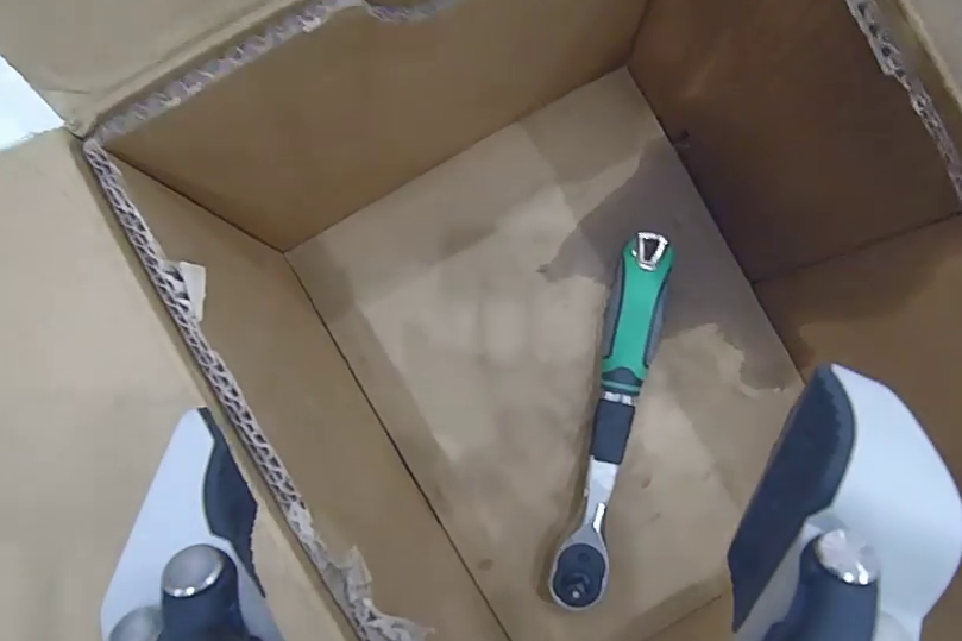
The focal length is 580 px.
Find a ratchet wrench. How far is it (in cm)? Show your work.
Location: (616, 401)
Opposite edges: (572, 609), (650, 230)
Apparent size = √((650 − 572)² + (609 − 230)²) = 387 px
Real size ≈ 20.1 cm
Depth = focal length × real size / apparent size = 580 × 20.1 / 387 = 30.1 cm
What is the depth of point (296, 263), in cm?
30.9
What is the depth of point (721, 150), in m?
0.282
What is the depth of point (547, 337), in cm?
31.6
